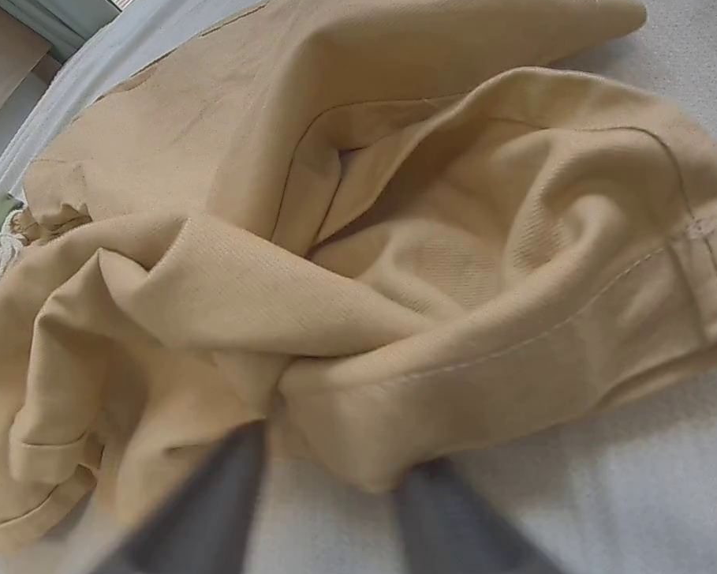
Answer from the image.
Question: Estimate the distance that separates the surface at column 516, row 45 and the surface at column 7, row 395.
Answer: roughly 18.8 centimetres

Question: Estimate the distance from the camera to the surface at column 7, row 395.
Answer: roughly 11.0 centimetres

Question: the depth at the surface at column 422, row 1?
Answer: roughly 7.8 centimetres

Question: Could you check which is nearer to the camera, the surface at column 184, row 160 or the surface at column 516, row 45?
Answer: the surface at column 516, row 45

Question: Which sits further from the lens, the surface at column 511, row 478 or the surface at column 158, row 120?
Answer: the surface at column 158, row 120

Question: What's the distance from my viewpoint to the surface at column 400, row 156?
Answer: roughly 9.6 centimetres

